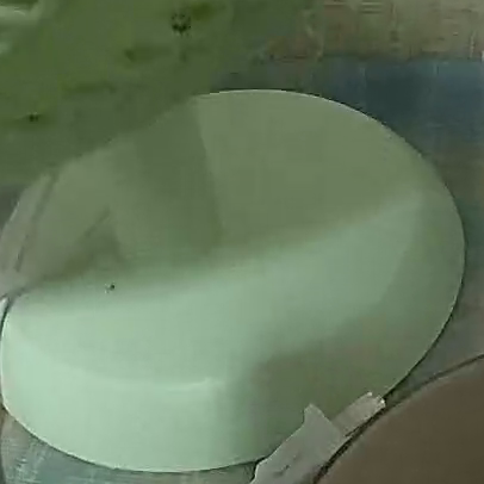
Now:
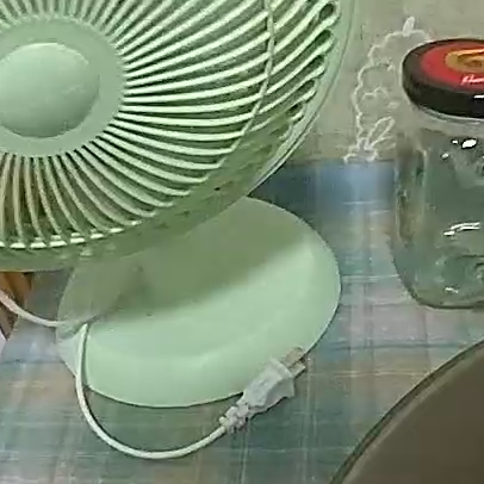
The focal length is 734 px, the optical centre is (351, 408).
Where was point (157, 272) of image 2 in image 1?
[125, 213]
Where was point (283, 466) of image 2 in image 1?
out of view
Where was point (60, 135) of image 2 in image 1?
out of view
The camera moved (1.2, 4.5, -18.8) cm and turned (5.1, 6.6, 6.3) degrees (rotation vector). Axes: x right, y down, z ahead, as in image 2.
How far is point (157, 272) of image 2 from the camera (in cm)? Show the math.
Match in image 1: (125, 213)
Lens distortion: too large to triangulate
Depth ≈ 39.7 cm
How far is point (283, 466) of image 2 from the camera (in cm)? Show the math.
Match in image 1: out of view, so can't triangulate
Depth ≈ 35.5 cm
